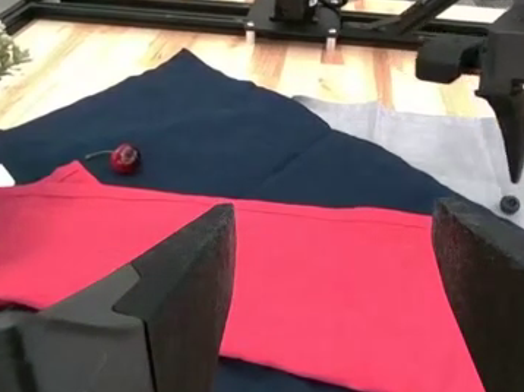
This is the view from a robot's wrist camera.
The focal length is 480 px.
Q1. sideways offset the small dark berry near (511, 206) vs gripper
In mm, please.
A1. 183 mm to the right or so.

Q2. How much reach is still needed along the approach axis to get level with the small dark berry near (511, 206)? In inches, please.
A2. 10.6 in ahead.

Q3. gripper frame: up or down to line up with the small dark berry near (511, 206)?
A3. It's down.

